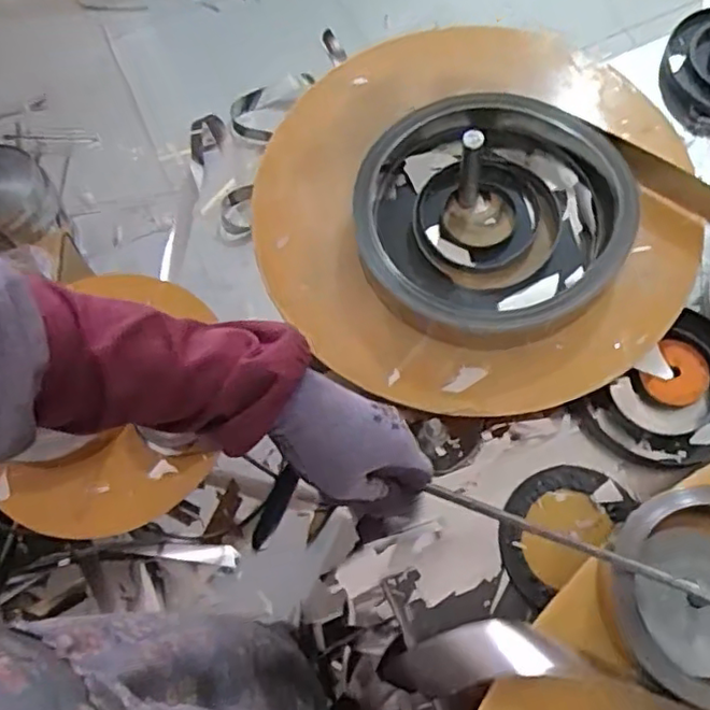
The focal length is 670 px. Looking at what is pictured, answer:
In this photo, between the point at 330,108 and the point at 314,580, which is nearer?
the point at 330,108

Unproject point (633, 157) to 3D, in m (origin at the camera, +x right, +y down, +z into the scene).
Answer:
(0.246, -0.175, 0.580)

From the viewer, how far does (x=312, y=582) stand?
1277 mm

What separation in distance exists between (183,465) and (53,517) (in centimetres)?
18.3

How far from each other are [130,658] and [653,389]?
0.479 meters

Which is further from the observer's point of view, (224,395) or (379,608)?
(379,608)

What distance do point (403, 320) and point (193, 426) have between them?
0.704 feet

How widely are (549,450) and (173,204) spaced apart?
1.399 metres

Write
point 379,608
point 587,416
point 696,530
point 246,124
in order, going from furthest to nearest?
point 246,124, point 379,608, point 587,416, point 696,530

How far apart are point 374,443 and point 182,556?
0.992 metres

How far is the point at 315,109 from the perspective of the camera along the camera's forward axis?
0.615 metres

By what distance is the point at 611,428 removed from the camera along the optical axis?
1.875ft

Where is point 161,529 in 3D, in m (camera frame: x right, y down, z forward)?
(-0.373, 0.338, 1.323)

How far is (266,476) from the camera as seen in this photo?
1341mm

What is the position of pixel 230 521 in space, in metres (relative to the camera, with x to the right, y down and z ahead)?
(-0.241, 0.324, 1.326)

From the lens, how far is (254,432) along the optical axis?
0.403 m

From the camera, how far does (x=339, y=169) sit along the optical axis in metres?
0.619

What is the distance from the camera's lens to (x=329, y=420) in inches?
16.35

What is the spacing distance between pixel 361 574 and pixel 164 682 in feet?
2.455

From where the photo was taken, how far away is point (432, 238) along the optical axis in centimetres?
58.4

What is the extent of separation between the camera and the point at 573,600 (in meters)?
0.485

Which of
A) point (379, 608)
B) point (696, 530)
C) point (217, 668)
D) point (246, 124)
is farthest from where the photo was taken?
point (246, 124)

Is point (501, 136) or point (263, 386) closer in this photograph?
point (263, 386)
